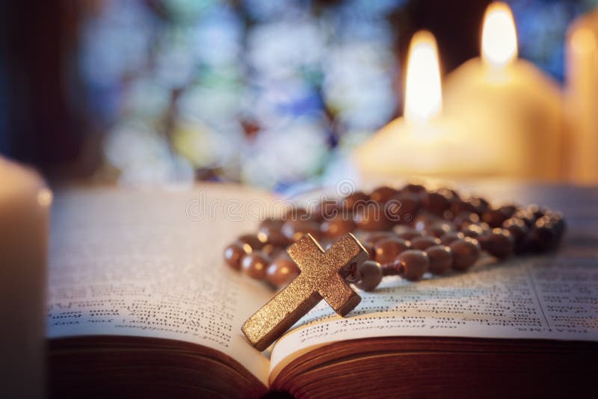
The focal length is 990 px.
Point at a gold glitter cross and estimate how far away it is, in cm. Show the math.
Position in the image: (307, 288)
Edges: (249, 341), (358, 242)
Apparent span = √((358 - 249)² + (341 - 242)²) = 147 px
True span ≈ 4.1 cm
Distance = focal length × true span / apparent span = 990 × 4.1 / 147 = 27.6 cm
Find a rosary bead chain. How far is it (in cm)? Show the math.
Position in the image: (400, 234)
Edges: (226, 246), (564, 223)
Apparent span = √((564 - 226)² + (246 - 223)²) = 339 px
True span ≈ 11.5 cm
Distance = focal length × true span / apparent span = 990 × 11.5 / 339 = 33.6 cm
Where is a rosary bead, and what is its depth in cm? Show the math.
Position in the image: (300, 229)
Edges: (282, 229), (319, 229)
Apparent span = 319 - 282 = 37 px
True span ≈ 1.3 cm
Distance = focal length × true span / apparent span = 990 × 1.3 / 37 = 34.8 cm
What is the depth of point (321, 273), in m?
0.28
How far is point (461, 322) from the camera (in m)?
0.26
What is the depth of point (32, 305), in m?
0.23
